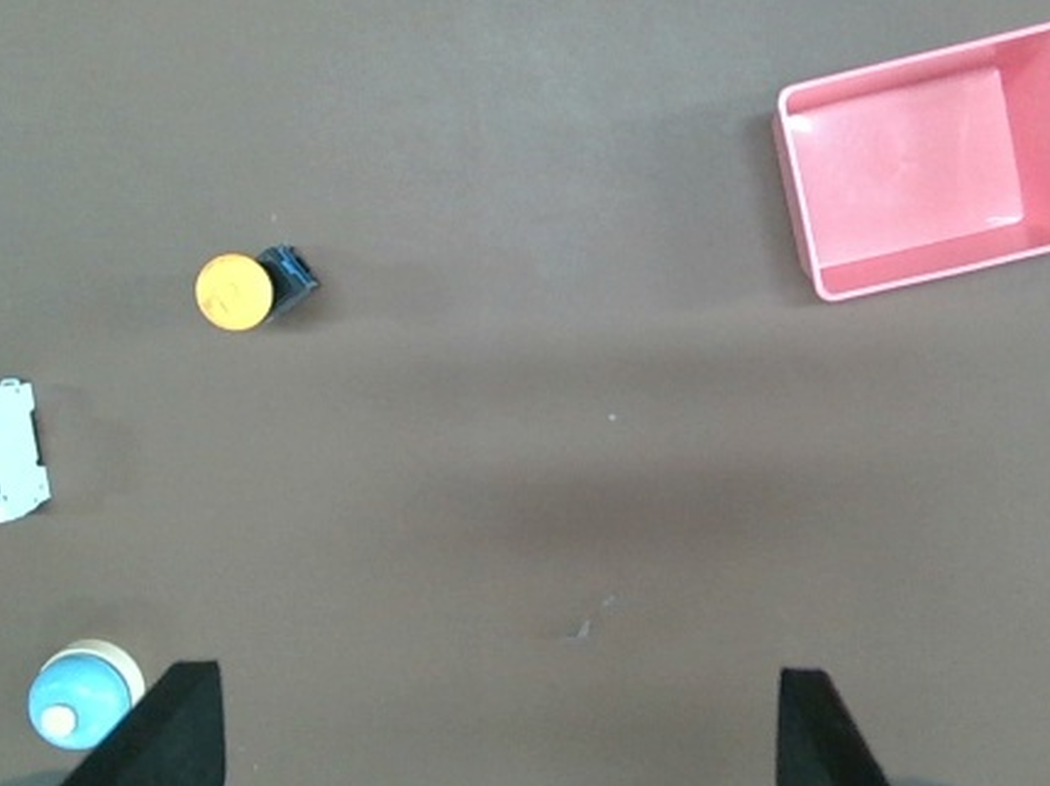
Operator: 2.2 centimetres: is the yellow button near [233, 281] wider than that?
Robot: Yep
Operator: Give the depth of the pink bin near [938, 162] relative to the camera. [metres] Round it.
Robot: 0.53 metres
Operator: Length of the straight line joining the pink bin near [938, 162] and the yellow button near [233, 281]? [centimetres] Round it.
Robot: 39 centimetres
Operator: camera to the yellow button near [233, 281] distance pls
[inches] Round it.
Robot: 19 inches
